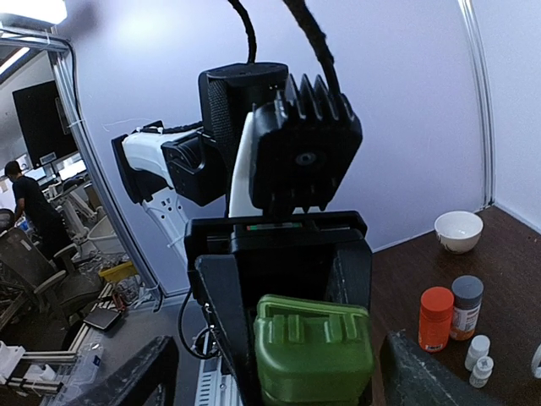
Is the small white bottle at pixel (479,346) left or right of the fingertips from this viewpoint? right
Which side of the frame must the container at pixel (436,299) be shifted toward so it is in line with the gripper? left
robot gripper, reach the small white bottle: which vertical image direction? down
